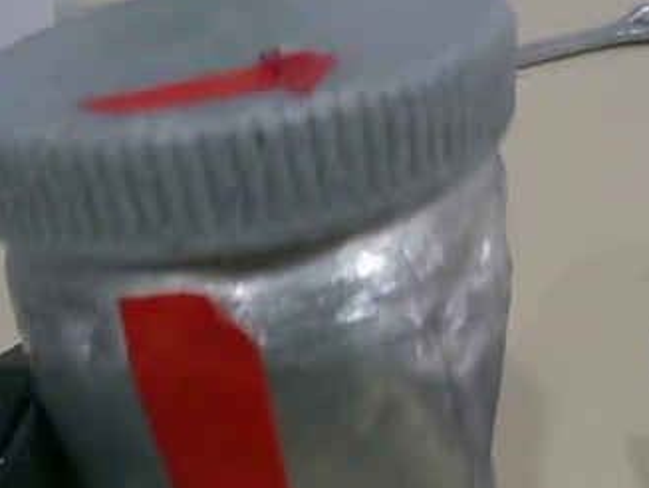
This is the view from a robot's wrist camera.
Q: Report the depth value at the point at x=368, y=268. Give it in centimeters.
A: Approx. 6.0 cm.
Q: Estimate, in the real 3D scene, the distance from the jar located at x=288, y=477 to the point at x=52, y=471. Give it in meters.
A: Approx. 0.025 m.
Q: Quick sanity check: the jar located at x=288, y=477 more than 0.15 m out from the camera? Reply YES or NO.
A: NO.
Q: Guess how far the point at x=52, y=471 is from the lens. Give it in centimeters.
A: Approx. 7.2 cm.
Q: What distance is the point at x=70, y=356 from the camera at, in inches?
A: Approx. 2.5 in.
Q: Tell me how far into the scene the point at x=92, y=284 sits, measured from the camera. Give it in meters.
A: Approx. 0.060 m.
